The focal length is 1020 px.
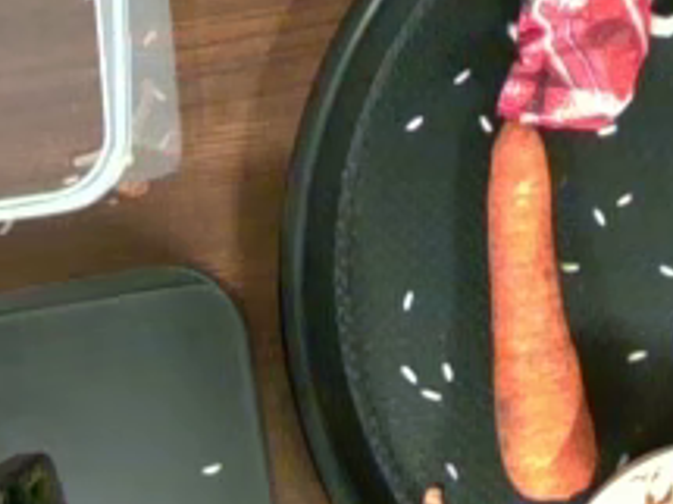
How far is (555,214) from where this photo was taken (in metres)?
0.359

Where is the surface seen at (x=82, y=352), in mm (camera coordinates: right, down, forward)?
(-84, 33, 386)

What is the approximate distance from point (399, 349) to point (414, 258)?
3.2 centimetres

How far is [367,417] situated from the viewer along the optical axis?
1.223 feet

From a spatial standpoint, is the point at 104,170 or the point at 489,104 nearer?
the point at 104,170

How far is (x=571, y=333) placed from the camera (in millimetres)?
361

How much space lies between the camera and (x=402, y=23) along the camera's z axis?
0.361 m

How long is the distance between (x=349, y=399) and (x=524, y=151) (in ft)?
0.350

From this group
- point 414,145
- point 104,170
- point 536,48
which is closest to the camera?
point 104,170

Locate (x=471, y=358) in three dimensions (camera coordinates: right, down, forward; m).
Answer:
(0.048, 0.038, 0.367)

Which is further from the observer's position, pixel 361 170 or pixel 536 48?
pixel 361 170

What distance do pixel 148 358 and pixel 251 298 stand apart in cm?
4.0

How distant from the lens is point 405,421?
37.2 centimetres

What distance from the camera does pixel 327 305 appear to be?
369mm

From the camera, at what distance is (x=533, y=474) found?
0.338 m

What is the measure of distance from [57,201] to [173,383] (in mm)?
117

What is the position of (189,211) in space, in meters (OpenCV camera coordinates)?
(-0.050, -0.015, 0.380)

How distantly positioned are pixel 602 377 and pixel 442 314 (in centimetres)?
6.2

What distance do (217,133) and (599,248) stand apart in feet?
0.467

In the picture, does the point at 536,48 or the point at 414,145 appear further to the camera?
the point at 414,145

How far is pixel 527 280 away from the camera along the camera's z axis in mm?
340

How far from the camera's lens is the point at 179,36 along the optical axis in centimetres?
37.8

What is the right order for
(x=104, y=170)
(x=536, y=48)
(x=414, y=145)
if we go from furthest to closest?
(x=414, y=145) → (x=536, y=48) → (x=104, y=170)
